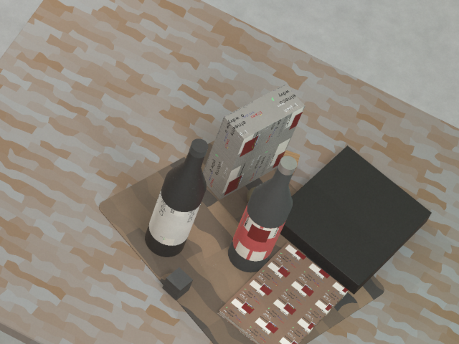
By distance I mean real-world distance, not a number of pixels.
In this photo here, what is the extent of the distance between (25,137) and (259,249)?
0.505 m

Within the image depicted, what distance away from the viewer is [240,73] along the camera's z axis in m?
3.519

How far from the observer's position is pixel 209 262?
322.7cm

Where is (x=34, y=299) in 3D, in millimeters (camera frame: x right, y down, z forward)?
(-349, 229, 3094)

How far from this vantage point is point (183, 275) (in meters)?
3.153

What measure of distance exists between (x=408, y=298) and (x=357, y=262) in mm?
123

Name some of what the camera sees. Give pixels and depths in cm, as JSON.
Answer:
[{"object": "box", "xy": [252, 141], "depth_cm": 319.8}]

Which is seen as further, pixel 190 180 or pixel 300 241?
pixel 300 241

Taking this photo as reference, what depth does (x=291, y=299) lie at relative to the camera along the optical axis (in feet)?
10.524

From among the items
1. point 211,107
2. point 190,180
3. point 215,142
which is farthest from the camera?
point 211,107

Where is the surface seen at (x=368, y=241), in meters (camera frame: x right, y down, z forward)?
(0.265, 0.133, 3.299)

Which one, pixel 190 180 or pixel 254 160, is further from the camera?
pixel 254 160

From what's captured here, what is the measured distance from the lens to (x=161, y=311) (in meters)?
3.143

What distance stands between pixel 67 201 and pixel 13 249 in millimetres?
152

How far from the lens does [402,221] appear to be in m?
3.348

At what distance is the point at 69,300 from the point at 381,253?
61.0cm

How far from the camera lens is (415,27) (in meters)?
4.730

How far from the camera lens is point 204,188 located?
3.081 meters
